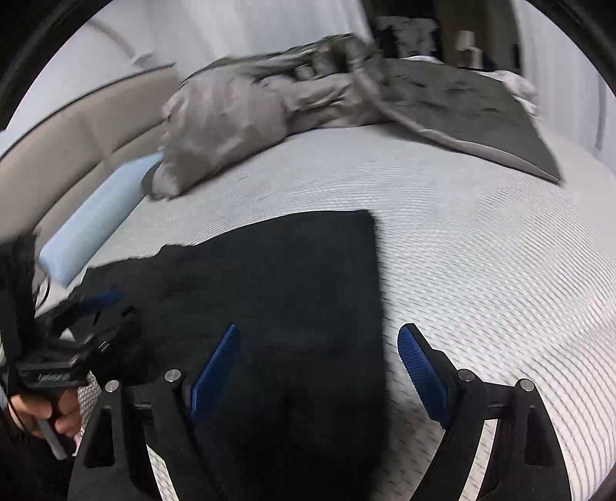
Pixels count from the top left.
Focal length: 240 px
1. What is the Euclidean distance between the spot at 337,250 and the spot at 509,207 in millimeters? Leave out the unit.
267
2. Work out how far the spot at 425,358 is from the spot at 282,464. I need it in millimeters. Leave out the unit.
99
3. For this image, determine the depth of the spot at 489,118. I need it in millimeters. Leave out the unit.
396
4. How far from the spot at 404,379 is the spot at 489,118 in millimeters? Leave out the unit.
652
5. Camera-to-spot at 509,207 range in millimeters? Leave out the unit.
244
6. Estimate how far from the lens the spot at 265,191 is. I need it in millimeters. Leave out the unit.
436
7. Estimate the distance from the camera to the spot at 282,464. I need it in millimeters. Leave out the unit.
98
8. How far does the spot at 404,379 lie from the point of view of this shot in millimeters? Leave out the unit.
149
